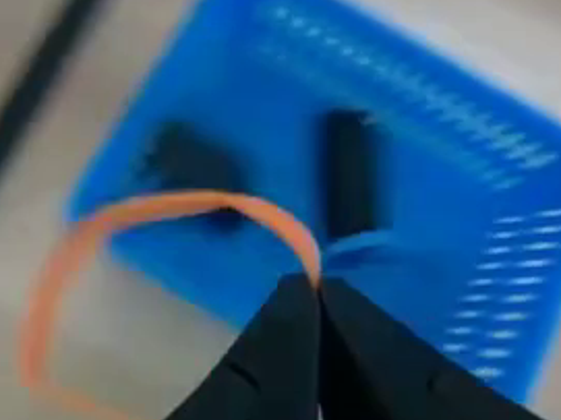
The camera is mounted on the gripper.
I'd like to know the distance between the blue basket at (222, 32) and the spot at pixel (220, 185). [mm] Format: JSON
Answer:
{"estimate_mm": 58}
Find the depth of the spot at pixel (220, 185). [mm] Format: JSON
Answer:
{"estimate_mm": 232}
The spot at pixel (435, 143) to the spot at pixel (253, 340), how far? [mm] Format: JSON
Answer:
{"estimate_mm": 205}
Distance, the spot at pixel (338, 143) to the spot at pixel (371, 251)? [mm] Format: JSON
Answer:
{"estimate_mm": 44}
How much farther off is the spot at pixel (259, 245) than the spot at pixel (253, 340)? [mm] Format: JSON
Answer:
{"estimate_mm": 183}
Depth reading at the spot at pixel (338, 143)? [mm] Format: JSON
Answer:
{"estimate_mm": 264}
